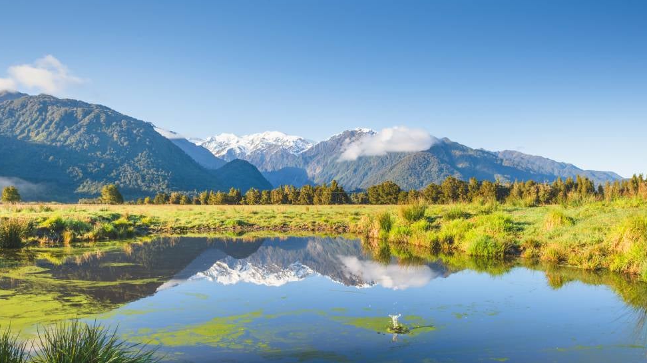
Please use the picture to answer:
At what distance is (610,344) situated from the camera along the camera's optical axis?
9676mm

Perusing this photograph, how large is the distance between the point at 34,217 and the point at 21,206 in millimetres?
13878

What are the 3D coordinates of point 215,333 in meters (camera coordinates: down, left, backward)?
(3.54, 2.50, -10.38)

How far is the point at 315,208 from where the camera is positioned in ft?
177

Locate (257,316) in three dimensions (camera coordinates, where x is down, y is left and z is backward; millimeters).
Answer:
(3630, 1782, -12019)

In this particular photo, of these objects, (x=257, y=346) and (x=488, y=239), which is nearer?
(x=257, y=346)

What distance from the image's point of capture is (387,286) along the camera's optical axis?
53.0 ft

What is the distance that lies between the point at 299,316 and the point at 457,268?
9.75 metres

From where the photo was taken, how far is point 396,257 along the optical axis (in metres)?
22.8

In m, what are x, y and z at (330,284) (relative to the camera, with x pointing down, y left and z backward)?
(3.92, -0.26, -16.91)

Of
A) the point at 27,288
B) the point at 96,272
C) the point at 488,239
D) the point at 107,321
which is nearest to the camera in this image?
the point at 107,321

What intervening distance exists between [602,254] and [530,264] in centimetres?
281

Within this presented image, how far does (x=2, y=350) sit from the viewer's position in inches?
266

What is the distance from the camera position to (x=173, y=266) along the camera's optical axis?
20.1 meters

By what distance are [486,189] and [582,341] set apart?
70466 mm

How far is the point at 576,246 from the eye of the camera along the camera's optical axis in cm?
1926

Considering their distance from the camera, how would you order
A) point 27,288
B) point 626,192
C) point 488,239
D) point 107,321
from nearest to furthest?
point 107,321, point 27,288, point 488,239, point 626,192

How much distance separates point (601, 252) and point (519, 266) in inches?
124

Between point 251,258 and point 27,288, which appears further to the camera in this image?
point 251,258

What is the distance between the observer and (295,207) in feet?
182

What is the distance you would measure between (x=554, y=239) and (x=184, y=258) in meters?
17.9

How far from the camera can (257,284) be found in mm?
16736

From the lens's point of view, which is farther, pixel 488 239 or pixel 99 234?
pixel 99 234
